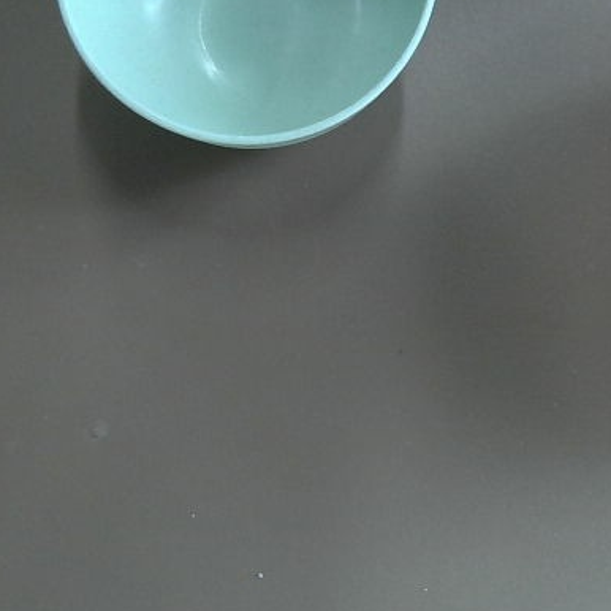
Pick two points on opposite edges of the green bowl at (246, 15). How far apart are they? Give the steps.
Actual size: about 12.6 cm
Edges: (62, 15), (429, 15)
Size in pixels = 429 - 62 = 367 px
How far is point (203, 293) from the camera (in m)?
0.299
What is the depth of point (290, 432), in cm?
29.4
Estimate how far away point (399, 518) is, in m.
0.292
